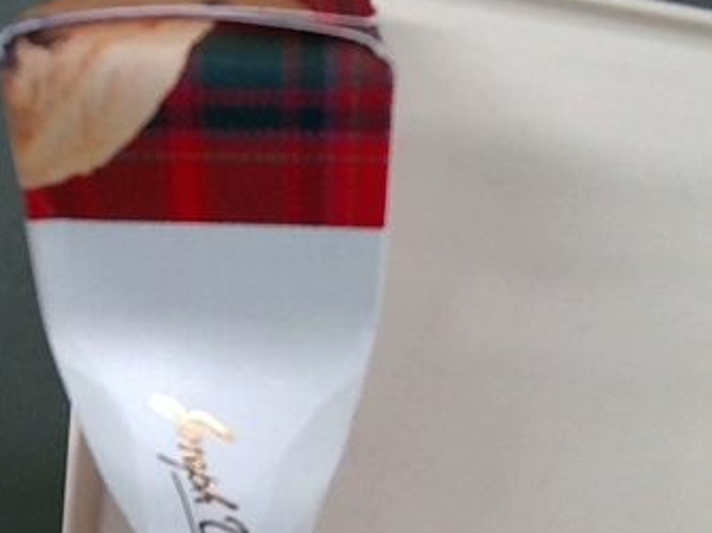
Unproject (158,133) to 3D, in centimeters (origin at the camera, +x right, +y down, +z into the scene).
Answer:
(-2.1, -1.4, 9.0)

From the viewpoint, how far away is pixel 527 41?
22.7cm

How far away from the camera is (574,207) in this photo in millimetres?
242

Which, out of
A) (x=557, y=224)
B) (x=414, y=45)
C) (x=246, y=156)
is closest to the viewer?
(x=246, y=156)

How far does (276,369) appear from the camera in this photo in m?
0.099

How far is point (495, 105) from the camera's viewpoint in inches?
9.06

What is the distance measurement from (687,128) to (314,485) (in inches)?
7.07

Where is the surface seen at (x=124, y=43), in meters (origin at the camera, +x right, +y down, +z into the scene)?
(-0.024, -0.023, 0.087)

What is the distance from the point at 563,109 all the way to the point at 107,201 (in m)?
0.169

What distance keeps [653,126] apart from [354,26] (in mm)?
167

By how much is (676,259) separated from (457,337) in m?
0.069

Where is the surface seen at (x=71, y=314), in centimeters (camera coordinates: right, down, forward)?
(-3.4, 0.6, 9.5)

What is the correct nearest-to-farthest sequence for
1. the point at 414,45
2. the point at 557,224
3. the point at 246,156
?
1. the point at 246,156
2. the point at 414,45
3. the point at 557,224

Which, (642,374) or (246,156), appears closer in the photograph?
(246,156)

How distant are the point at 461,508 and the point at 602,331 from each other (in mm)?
71

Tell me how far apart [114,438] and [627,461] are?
8.24 inches

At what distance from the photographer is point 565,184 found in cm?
24.0

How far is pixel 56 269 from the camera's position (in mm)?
94

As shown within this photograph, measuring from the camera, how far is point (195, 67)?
0.288ft

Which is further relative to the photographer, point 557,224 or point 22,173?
point 557,224

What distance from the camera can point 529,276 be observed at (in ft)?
0.805

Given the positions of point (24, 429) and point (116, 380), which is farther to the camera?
point (24, 429)

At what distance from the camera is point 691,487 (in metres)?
0.276
